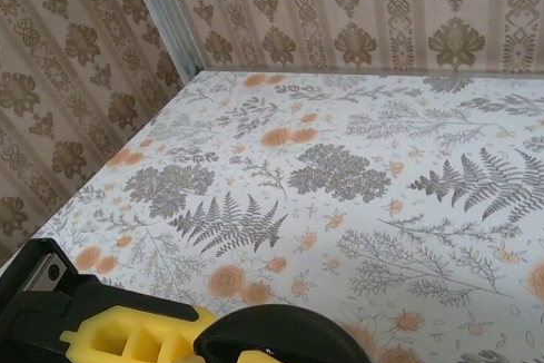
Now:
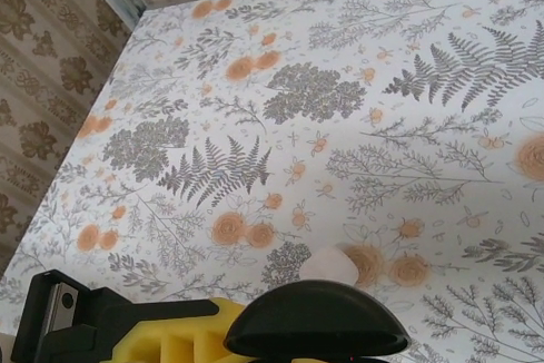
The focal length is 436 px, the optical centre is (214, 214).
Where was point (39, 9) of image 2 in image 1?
[107, 44]
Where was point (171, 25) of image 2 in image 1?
[222, 87]
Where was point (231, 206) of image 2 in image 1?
[235, 260]
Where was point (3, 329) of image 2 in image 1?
out of view
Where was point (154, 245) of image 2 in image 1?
[148, 280]
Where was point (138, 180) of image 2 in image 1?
[151, 216]
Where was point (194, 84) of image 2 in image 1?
[229, 141]
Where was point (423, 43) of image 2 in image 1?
[454, 152]
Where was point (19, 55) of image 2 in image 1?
[77, 78]
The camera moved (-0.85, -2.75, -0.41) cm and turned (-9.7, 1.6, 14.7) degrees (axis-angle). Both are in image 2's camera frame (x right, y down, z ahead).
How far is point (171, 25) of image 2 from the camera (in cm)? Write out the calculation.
Same point in image 1: (222, 87)
Lens distortion: small
Corrected for the turn = (222, 87) rotated by (9.7, -1.6, -14.7) degrees = (165, 7)
Parallax in y = 7 - 25 = -18 px
Pixels from centre = 7 - 214 = -207 px
Depth = (focal length * move down - pixels from centre * move ahead) / parallax = (436 * (-2.75) - (-207) * (-0.41)) / (-18) = (-1199 - 84.87) / (-18) = -1283.87 / (-18) = 71.3 cm
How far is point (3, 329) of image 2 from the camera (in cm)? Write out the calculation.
Same point in image 1: out of view, so can't triangulate
Depth ≈ 59.1 cm
